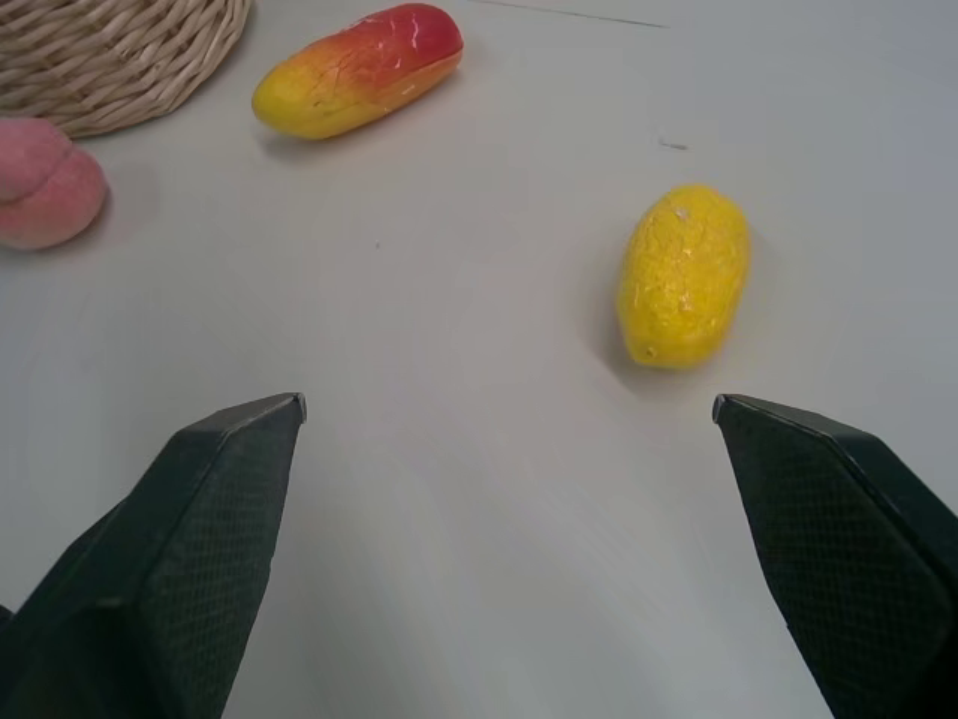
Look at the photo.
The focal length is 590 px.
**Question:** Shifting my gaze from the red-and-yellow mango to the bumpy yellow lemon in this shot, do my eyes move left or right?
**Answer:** right

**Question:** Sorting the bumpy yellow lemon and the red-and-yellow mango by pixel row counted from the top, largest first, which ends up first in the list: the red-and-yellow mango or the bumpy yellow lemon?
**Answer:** the bumpy yellow lemon

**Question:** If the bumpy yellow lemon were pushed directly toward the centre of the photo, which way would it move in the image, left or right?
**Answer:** left

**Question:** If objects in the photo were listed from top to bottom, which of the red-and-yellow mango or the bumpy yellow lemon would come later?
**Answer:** the bumpy yellow lemon

